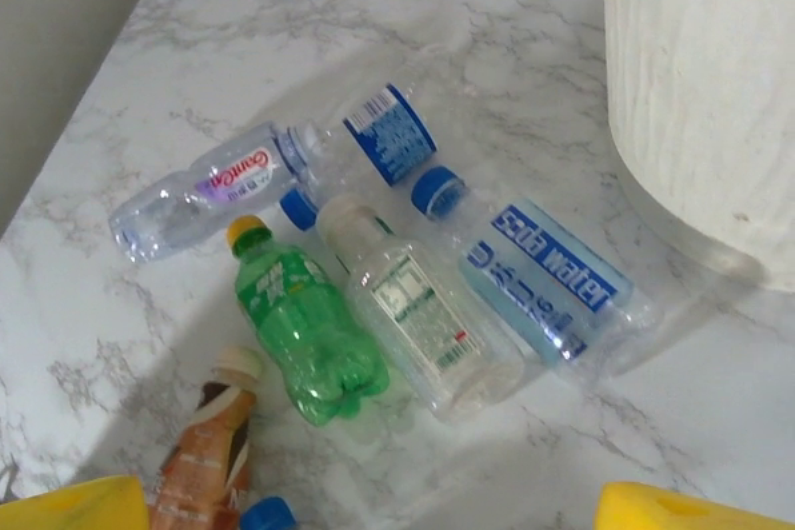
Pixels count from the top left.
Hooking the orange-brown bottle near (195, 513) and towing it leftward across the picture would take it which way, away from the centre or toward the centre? away from the centre
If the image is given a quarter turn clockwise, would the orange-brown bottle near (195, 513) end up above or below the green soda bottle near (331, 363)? above
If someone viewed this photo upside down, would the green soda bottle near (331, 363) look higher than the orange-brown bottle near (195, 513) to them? no
